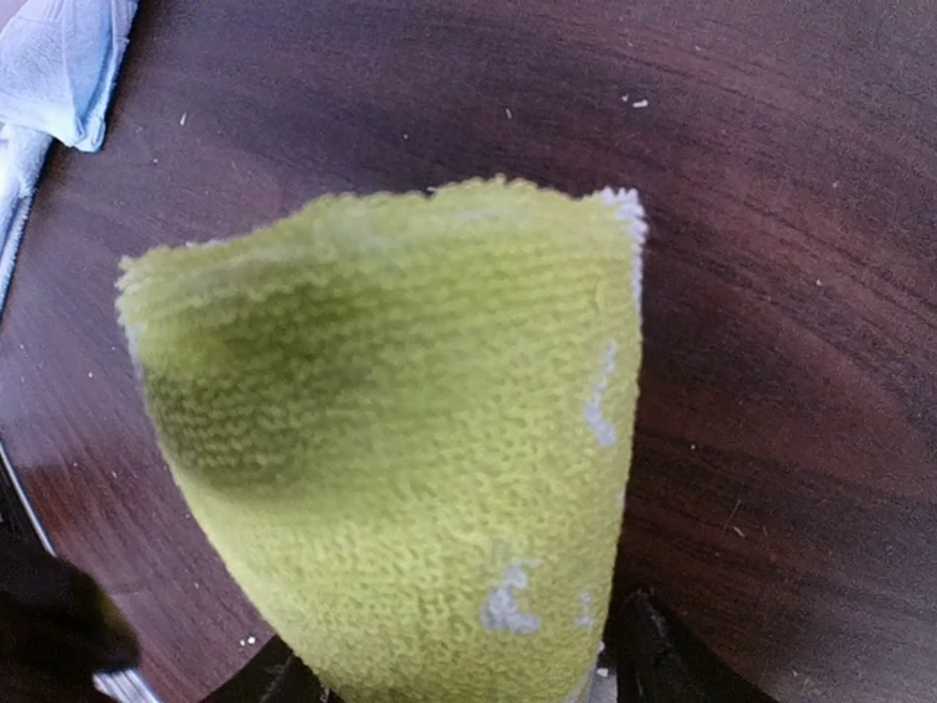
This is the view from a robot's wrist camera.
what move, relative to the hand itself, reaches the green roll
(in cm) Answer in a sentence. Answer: Move 0.7 centimetres left, 6.3 centimetres up and 2.7 centimetres back.
